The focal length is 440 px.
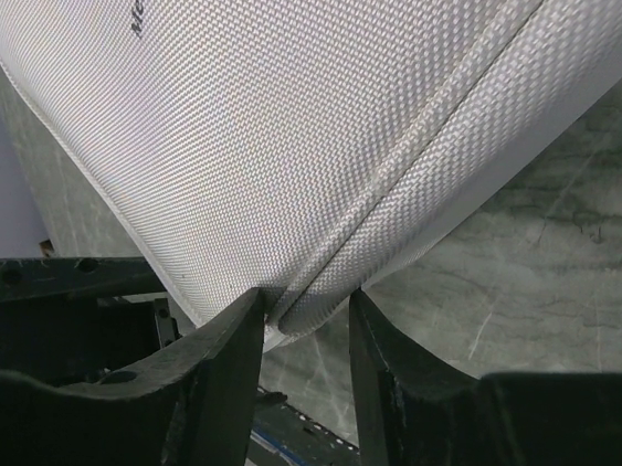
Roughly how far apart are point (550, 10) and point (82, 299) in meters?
0.238

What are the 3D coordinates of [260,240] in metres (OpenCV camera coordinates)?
(-0.016, 0.002, 0.138)

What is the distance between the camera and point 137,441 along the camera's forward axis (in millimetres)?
53

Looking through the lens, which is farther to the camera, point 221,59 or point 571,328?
point 571,328

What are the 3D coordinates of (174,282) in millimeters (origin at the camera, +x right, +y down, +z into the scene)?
(-59, 21, 188)

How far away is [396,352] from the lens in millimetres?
87

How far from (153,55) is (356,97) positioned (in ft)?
0.217

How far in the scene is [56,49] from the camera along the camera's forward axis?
0.516 feet

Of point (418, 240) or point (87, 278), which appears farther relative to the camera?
point (87, 278)

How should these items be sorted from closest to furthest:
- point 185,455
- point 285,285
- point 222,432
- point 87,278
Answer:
point 185,455, point 222,432, point 285,285, point 87,278

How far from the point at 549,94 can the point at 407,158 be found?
0.103ft

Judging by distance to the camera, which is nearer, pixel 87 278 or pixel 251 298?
pixel 251 298

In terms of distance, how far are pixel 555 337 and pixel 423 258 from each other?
0.064 meters

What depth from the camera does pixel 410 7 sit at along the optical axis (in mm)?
90

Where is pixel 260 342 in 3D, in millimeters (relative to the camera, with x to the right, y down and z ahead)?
(-16, 35, 136)

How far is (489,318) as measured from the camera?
0.193 metres

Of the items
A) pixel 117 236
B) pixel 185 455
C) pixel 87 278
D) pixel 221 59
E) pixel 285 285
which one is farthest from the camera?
pixel 117 236

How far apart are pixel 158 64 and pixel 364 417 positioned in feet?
0.368

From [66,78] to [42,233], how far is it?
0.665m

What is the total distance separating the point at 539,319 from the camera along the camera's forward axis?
176 millimetres

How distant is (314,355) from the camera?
0.302m

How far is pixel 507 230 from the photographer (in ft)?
0.567

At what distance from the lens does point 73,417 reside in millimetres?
43
